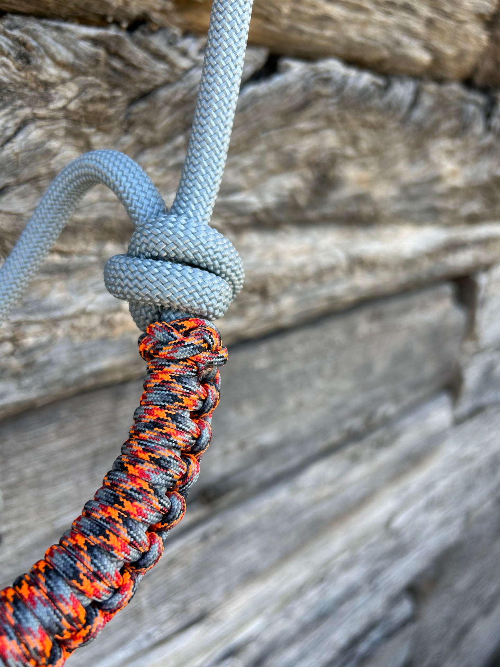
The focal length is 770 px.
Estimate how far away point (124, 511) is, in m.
0.14
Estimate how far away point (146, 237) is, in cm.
15.1
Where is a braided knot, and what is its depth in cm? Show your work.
Position in the image: (176, 270)
Endpoints: (104, 273), (241, 267)
Size in the image = sqrt((241 - 104)^2 + (273 - 267)^2) = 137 px
Physical size ≈ 2.7 cm
Depth = focal length * physical size / size in the image = 770 * 2.7 / 137 = 15.2 cm
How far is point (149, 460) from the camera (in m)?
0.14
